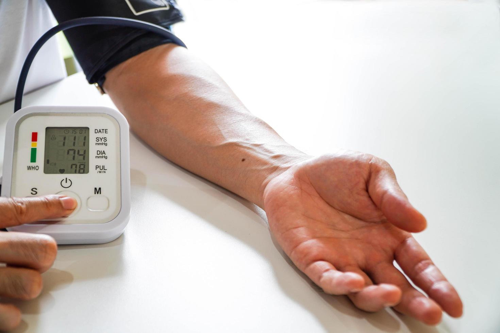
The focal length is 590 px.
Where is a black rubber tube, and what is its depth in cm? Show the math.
Location: (80, 23)
Edge pixels: (23, 65), (161, 26)
Span in the image = sqrt((161 - 23)^2 + (65 - 26)^2) = 143 px
Actual span: about 14.0 cm
Distance = focal length * actual span / span in the image = 590 * 14.0 / 143 = 57.8 cm
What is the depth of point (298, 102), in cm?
72.8
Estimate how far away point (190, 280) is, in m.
0.46
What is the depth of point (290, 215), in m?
0.50
